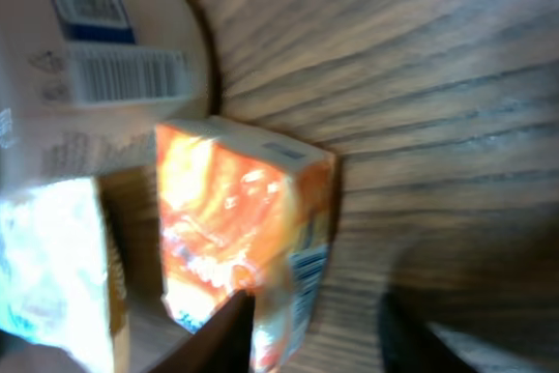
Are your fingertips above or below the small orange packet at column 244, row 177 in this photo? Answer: below
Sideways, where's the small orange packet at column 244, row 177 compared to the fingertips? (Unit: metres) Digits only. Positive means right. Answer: -0.018
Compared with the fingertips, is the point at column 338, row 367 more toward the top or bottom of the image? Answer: bottom
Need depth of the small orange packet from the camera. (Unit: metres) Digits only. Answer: 0.082
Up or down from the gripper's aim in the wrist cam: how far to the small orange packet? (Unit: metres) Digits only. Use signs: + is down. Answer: -0.039
